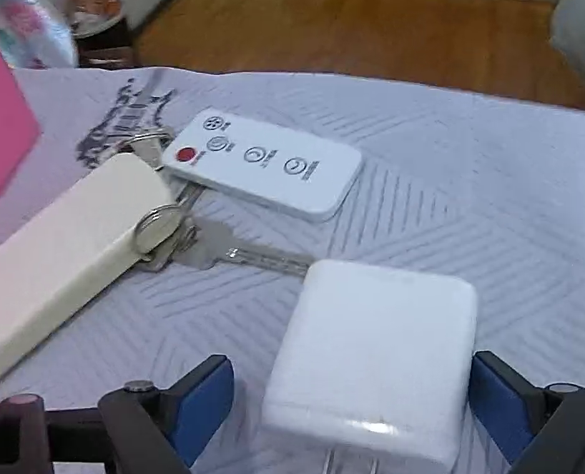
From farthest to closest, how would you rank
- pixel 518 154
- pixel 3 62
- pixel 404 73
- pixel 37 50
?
1. pixel 404 73
2. pixel 37 50
3. pixel 3 62
4. pixel 518 154

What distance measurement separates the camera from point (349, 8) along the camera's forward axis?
1749 millimetres

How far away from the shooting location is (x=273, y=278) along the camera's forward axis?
193 mm

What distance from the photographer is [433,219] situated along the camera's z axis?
0.197m

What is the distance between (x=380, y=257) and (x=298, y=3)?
6.152 ft

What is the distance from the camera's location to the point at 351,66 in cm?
152.2

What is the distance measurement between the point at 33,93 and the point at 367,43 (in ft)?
4.676

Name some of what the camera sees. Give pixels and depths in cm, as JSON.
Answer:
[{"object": "grey patterned bedspread", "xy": [499, 193], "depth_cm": 19.8}, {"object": "flat white remote", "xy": [263, 163], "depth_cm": 22.3}, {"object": "white plug charger", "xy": [378, 342], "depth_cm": 14.1}, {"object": "cream rectangular block", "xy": [43, 278], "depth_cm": 18.9}]

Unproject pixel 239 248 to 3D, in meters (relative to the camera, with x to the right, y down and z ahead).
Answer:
(-0.020, 0.004, 0.203)

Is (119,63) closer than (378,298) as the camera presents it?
No

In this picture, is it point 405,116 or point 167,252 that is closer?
point 167,252

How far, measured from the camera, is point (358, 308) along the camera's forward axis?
15.0 centimetres

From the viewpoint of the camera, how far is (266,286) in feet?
0.627

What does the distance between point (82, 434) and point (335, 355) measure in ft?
0.242

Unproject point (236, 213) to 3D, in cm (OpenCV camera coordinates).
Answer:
(-2.3, -0.9, 21.7)

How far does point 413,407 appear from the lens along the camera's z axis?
0.415ft

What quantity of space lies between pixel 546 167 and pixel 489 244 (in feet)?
0.162

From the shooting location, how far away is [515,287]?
17.2 cm
